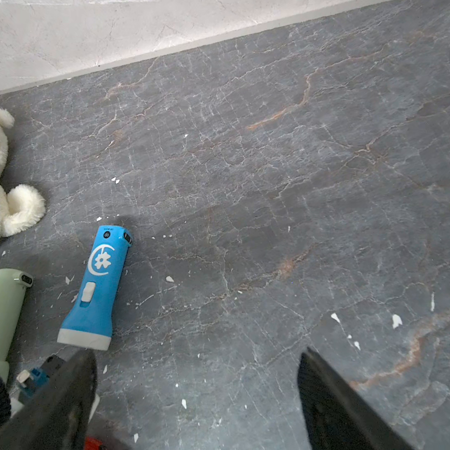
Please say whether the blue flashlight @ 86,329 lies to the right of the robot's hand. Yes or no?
no

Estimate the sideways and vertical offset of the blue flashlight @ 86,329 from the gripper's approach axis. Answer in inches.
4.1 inches left / 4.7 inches down.

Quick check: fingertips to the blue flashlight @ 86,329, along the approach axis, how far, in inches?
About 4.5 inches.

